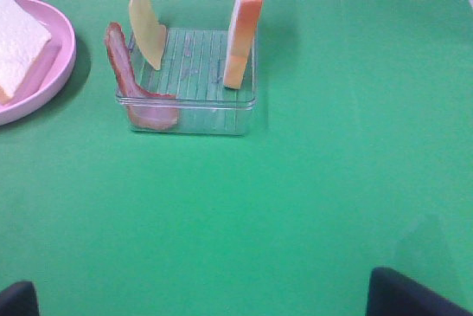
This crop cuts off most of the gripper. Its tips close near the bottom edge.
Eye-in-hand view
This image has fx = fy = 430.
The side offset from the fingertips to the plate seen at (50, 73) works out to 6.1 inches left.
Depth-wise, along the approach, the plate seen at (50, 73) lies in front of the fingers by 16.0 inches.
